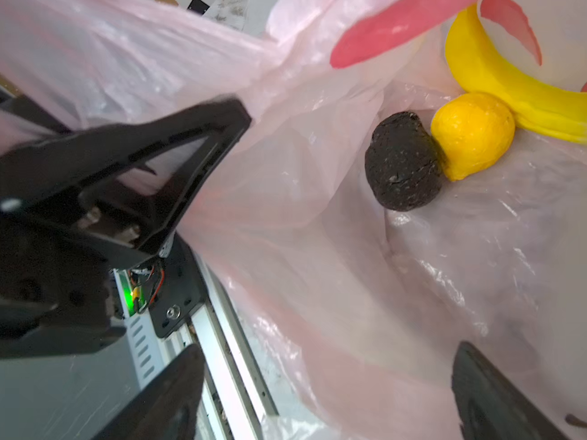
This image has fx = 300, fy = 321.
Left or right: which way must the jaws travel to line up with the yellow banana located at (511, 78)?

right

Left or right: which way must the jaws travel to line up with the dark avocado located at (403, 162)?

right

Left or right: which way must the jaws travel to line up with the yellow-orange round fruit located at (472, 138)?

right

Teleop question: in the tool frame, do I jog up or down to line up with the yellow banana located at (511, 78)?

up

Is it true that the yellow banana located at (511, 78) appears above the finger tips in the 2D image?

yes

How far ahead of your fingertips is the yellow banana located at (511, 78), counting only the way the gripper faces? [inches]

6.6 in

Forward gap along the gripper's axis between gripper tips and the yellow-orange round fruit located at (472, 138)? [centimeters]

13.5 cm

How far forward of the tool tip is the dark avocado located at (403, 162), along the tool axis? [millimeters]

133 mm

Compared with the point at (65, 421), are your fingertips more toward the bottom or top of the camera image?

top

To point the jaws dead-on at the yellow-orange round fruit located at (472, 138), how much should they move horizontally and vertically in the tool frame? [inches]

right 3.9 in; up 0.9 in

